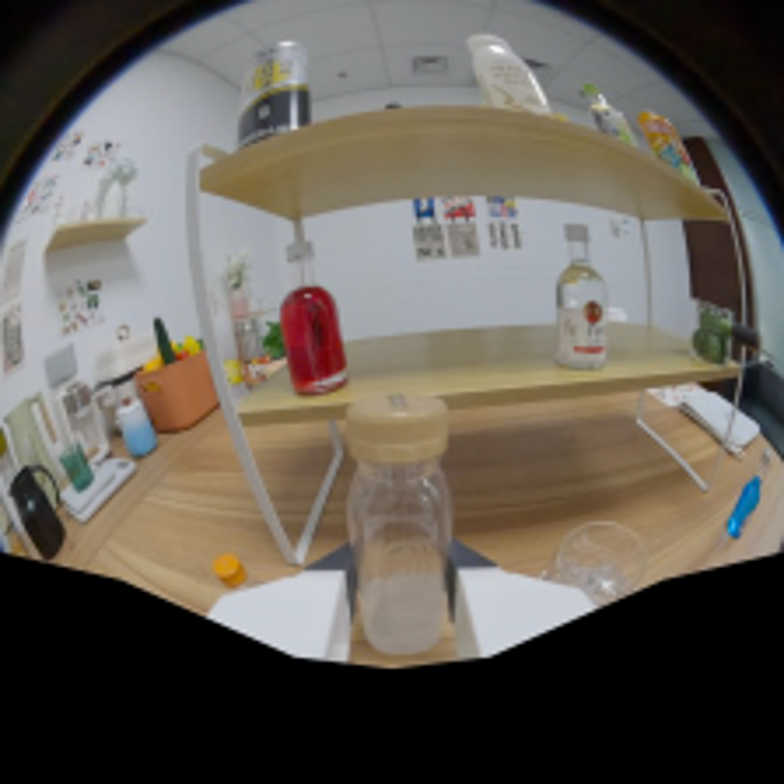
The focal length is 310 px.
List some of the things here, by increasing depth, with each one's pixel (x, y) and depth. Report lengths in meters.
1. orange bottle cap: [225, 568], 0.130 m
2. clear wine glass: [603, 561], 0.140 m
3. wooden two-tier shelf: [358, 159], 0.165 m
4. red liquid bottle: [309, 320], 0.176 m
5. brown basket: [180, 393], 0.540 m

